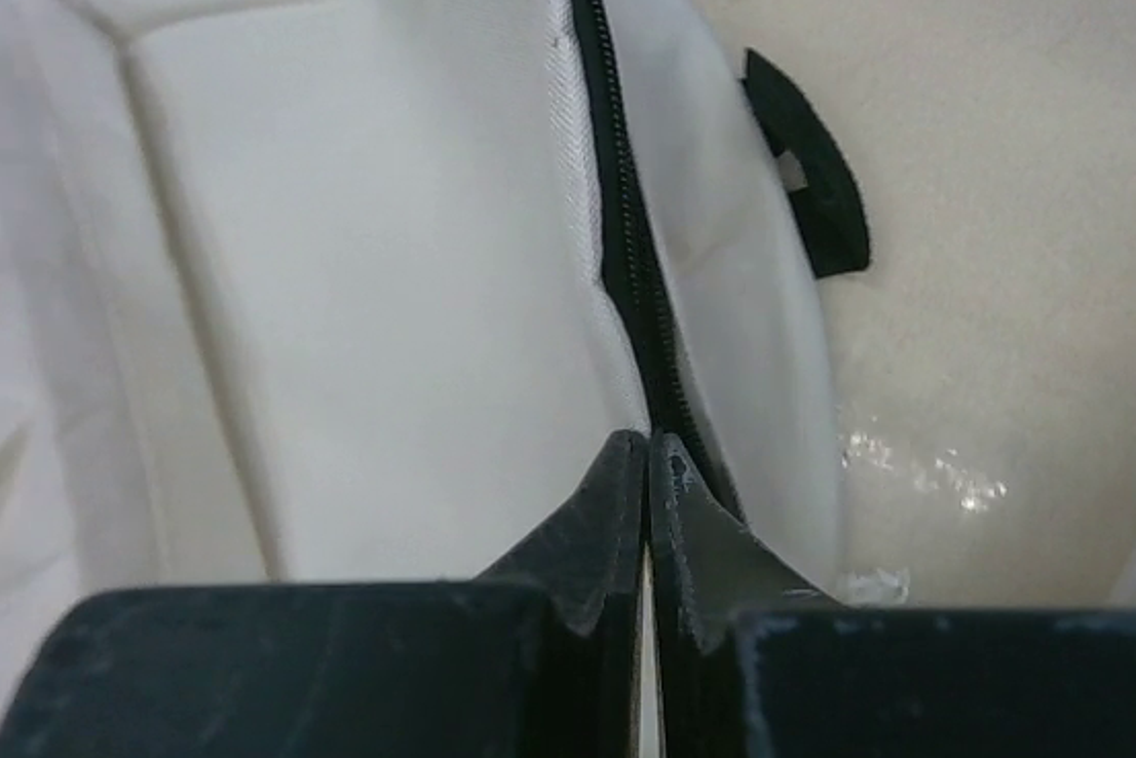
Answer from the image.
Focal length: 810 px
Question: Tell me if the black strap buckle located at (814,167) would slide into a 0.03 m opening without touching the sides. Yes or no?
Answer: Yes.

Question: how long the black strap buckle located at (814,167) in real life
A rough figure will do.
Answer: 0.07 m.

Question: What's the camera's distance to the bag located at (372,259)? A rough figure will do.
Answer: 0.25 m.

